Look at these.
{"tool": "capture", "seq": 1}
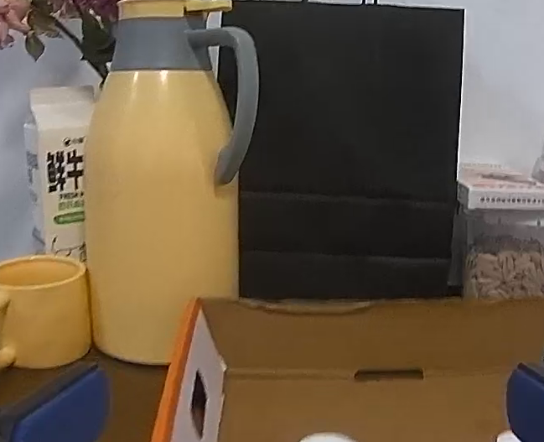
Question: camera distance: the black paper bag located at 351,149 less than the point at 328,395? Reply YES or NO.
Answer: NO

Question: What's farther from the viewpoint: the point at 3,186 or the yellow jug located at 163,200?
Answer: The point at 3,186

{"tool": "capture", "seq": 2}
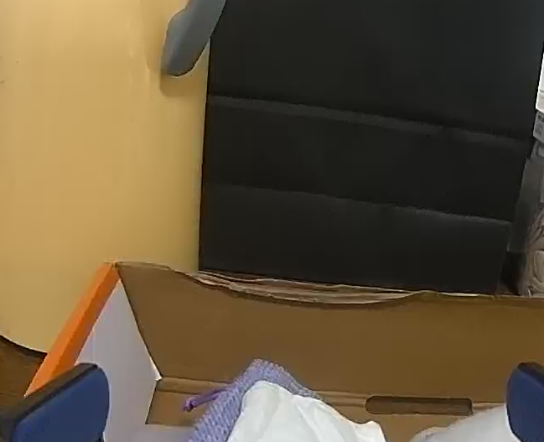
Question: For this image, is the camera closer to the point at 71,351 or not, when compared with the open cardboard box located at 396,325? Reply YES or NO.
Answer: YES

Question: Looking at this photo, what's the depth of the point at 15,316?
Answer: 0.334m

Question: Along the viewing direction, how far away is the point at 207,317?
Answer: 0.305m

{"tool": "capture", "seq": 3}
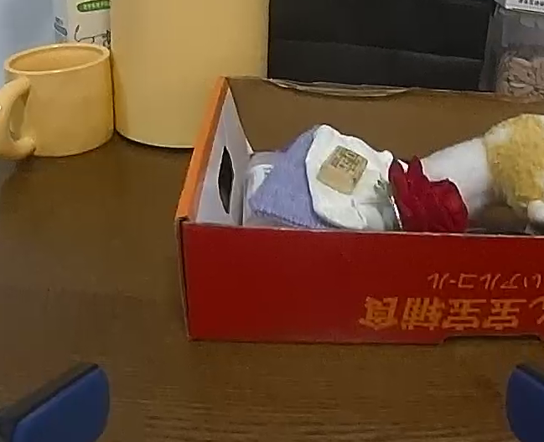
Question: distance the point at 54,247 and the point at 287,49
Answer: 0.346m

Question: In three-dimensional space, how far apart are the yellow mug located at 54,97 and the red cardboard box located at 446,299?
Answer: 0.357m

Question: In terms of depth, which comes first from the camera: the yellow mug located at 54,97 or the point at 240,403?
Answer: The point at 240,403

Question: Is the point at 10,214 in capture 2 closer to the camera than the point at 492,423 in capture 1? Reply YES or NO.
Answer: YES

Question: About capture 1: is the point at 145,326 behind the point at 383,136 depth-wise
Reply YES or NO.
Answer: NO

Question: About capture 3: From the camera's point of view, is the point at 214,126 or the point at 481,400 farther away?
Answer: The point at 214,126

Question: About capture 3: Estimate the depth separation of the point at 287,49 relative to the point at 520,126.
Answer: 0.247m

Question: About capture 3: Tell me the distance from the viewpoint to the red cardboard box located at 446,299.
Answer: 0.302m

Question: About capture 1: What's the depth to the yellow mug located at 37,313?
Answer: 0.506m

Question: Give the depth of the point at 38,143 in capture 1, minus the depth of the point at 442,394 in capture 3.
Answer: 0.294m

